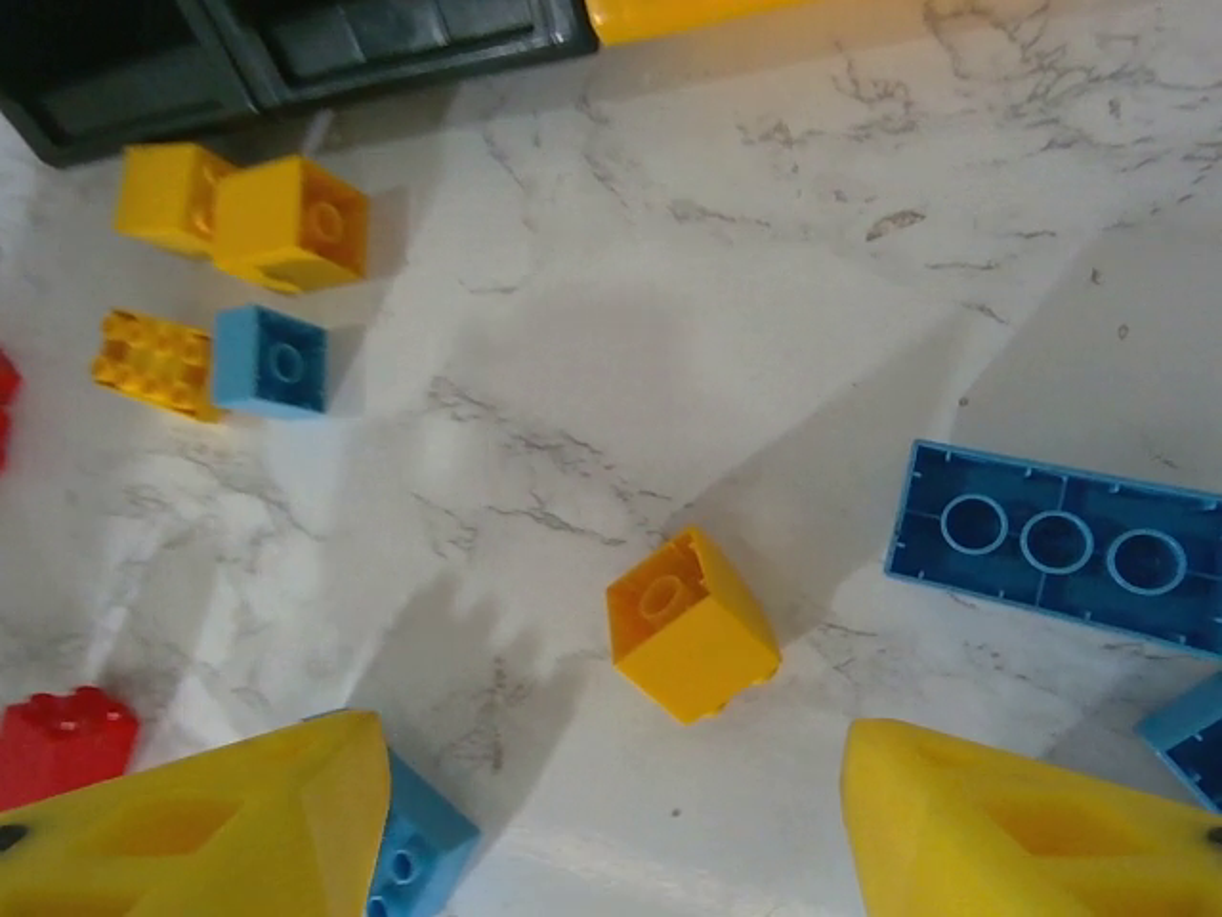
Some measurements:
Q: Edge to edge, how wide is the yellow lego at pixel (x=694, y=640)? No need to be exact. Tell me briefly.
A: The yellow lego at pixel (x=694, y=640) is roughly 4 cm across.
Q: how far away is the yellow lego at pixel (x=694, y=640) from the camera in this shot
No need to be exact. Tell me briefly.
A: From the viewpoint of this photo, the yellow lego at pixel (x=694, y=640) is 18 cm away.
